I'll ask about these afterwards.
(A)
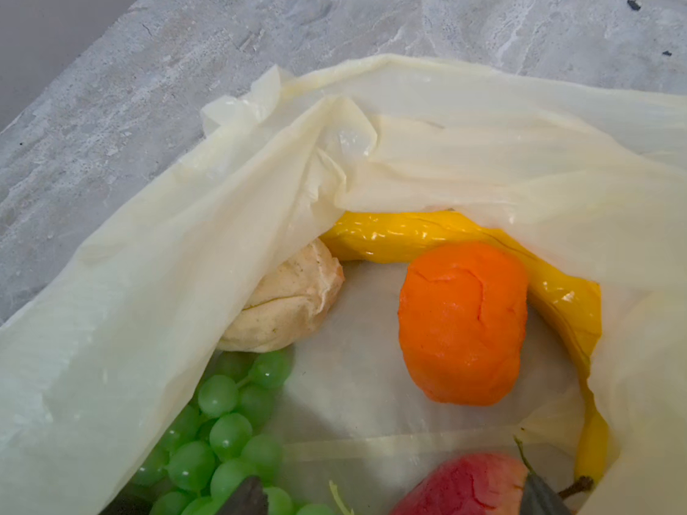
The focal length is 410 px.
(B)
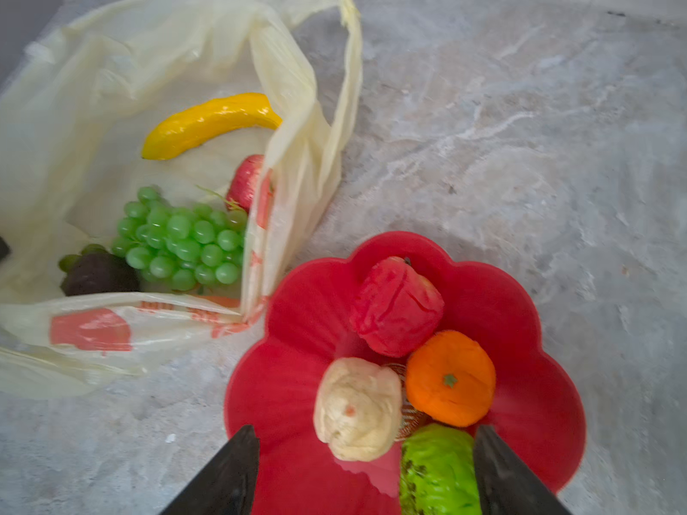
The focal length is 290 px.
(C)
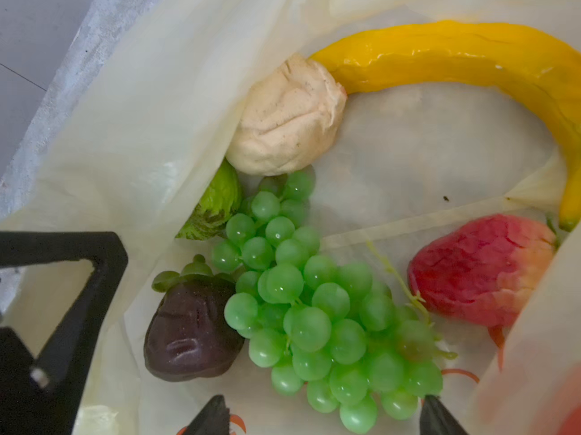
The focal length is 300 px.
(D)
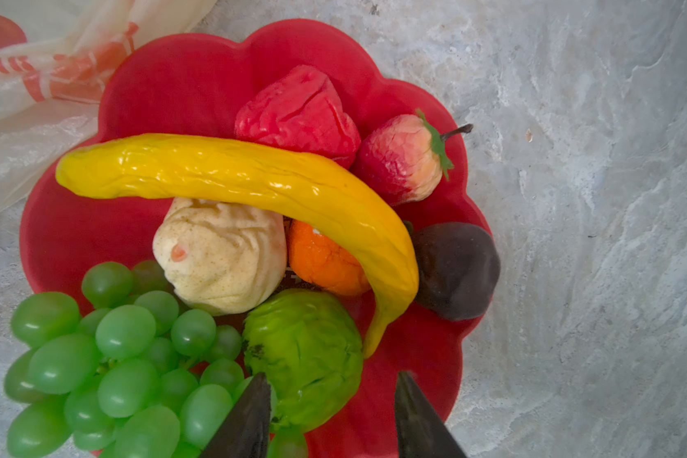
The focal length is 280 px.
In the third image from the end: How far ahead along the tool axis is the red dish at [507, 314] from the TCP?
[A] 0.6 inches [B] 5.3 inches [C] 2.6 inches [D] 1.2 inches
B
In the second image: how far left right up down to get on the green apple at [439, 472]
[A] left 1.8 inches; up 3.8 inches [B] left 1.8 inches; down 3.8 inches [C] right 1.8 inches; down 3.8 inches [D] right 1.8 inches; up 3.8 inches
C
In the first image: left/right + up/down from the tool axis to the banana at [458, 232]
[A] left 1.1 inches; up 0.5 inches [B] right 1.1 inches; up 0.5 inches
B
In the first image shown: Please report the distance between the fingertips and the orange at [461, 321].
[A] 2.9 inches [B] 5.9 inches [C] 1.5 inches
A
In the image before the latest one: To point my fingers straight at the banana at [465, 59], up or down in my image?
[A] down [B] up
B
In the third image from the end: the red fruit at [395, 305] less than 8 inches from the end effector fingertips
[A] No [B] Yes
B
